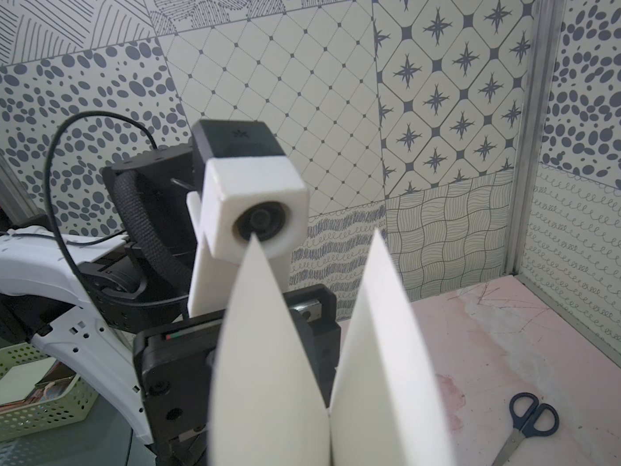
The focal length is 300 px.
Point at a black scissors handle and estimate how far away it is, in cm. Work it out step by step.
Position in the image: (522, 421)
Endpoints: (511, 415), (557, 413)
Apparent size = sqrt((557 - 511)^2 + (415 - 413)^2) = 46 px
Physical size ≈ 7.1 cm
Distance = focal length * physical size / apparent size = 300 * 7.1 / 46 = 46.3 cm
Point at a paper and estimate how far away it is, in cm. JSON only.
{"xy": [16, 382], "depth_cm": 69.4}
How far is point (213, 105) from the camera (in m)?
0.53
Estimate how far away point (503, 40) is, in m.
0.57
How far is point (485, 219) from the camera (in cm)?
74.9
